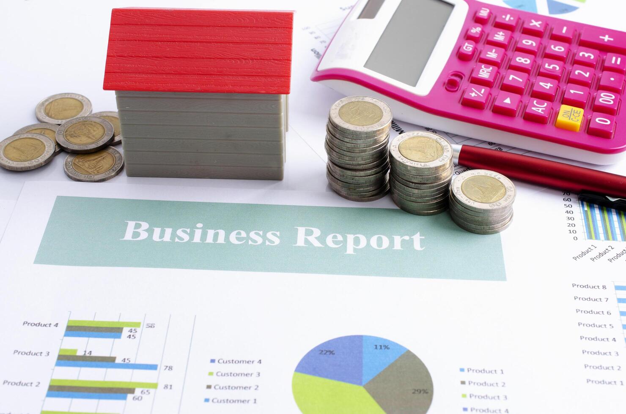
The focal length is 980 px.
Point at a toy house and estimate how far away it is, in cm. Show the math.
Pixel: (201, 91)
Edges: (108, 51), (286, 128)
Size in the image = sqrt((286 - 108)^2 + (128 - 51)^2) = 194 px
Actual size: about 8.0 cm
Depth = focal length * actual size / size in the image = 980 * 8.0 / 194 = 40.4 cm
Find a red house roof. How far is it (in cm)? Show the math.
Pixel: (199, 51)
Edges: (108, 51), (289, 51)
Size in the image = 289 - 108 = 181 px
Actual size: about 7.5 cm
Depth = focal length * actual size / size in the image = 980 * 7.5 / 181 = 40.6 cm
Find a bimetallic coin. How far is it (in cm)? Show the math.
Pixel: (421, 152)
Edges: (389, 149), (451, 156)
Size in the image = sqrt((451 - 389)^2 + (156 - 149)^2) = 62 px
Actual size: about 2.6 cm
Depth = focal length * actual size / size in the image = 980 * 2.6 / 62 = 41.1 cm
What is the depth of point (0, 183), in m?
0.422
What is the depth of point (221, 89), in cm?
39.5
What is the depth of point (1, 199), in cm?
41.5
